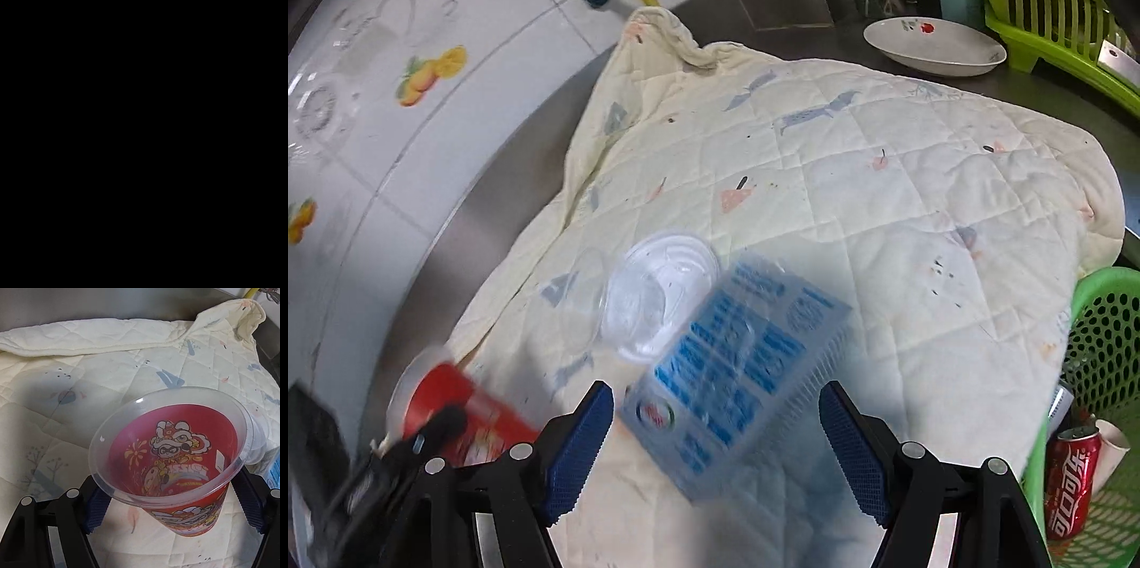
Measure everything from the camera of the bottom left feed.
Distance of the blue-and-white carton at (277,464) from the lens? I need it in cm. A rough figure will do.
19
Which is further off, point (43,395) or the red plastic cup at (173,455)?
point (43,395)
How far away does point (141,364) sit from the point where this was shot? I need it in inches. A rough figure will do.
10
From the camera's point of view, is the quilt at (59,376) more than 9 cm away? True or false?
true
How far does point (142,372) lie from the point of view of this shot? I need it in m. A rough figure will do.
0.24
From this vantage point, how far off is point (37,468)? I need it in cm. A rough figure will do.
14
